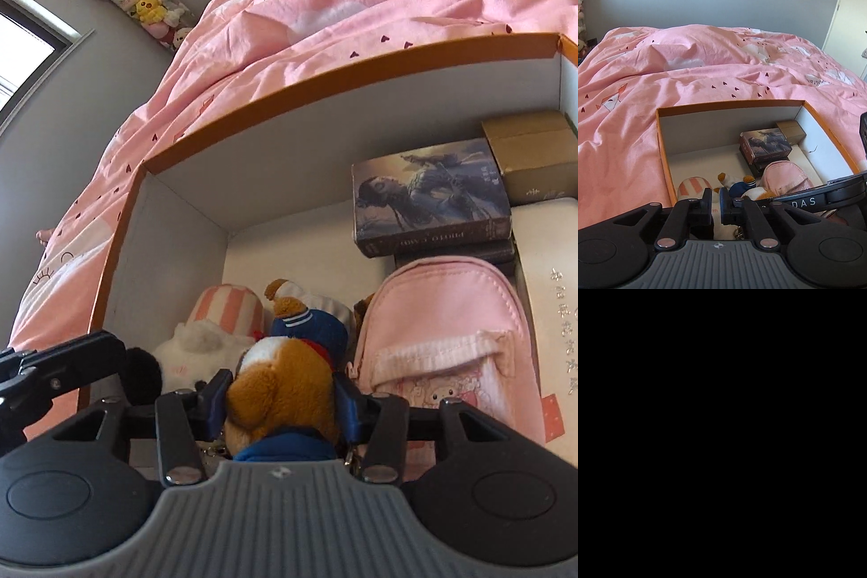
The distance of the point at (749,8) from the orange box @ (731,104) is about 194.7 centimeters.
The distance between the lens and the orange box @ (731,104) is 27.8 centimeters.
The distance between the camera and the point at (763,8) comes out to 152.3 centimeters.
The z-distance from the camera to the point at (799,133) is 34.5 centimeters.
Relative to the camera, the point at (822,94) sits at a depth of 43.1 centimeters.
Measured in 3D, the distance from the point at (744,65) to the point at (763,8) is 170.1 centimeters.
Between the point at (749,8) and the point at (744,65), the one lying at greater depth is the point at (749,8).
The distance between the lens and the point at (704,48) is 52.7 centimeters.
